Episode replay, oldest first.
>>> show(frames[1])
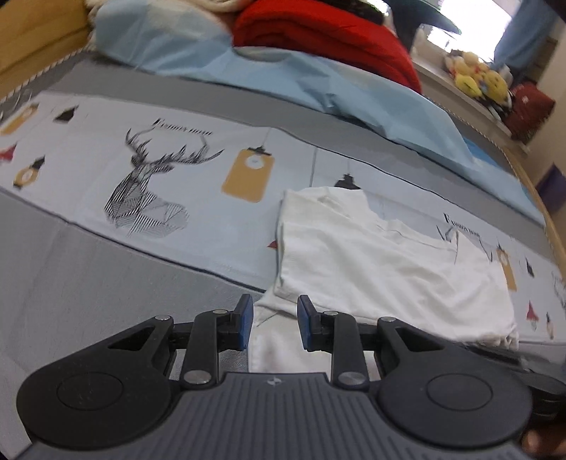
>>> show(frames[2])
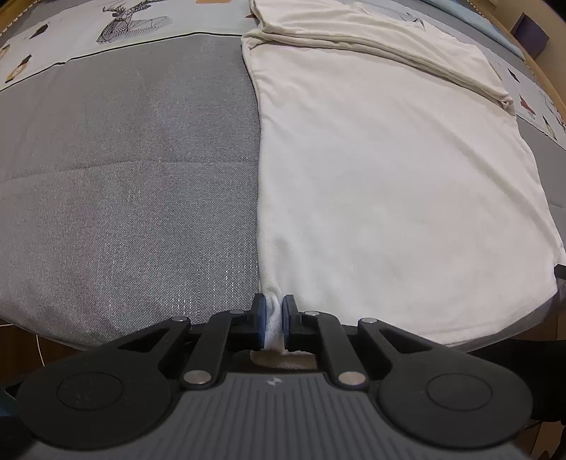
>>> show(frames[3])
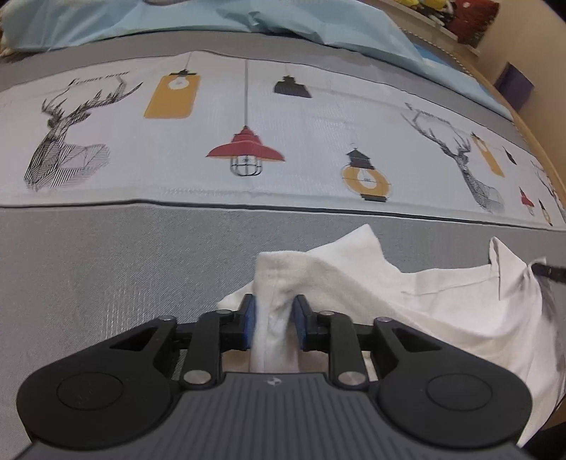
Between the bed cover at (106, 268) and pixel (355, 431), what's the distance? roughly 20.6 cm
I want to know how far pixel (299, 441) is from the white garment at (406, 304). Estimated: 19.7 cm.
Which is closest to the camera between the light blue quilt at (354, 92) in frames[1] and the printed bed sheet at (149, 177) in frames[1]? Pretty sure it's the printed bed sheet.
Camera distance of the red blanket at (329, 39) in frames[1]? 51.7 cm from the camera.
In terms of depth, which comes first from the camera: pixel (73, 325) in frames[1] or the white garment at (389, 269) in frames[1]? Going with pixel (73, 325) in frames[1].
